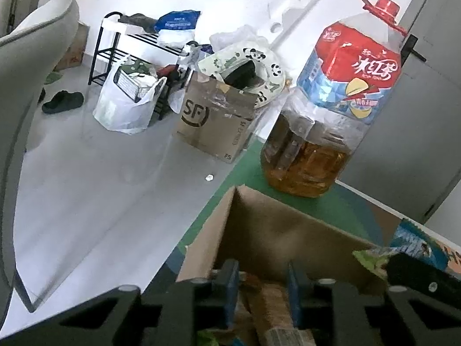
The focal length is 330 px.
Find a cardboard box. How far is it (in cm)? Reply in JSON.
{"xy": [215, 119], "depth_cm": 169.4}
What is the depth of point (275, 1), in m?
1.56
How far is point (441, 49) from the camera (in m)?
1.53
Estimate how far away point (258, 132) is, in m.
2.01
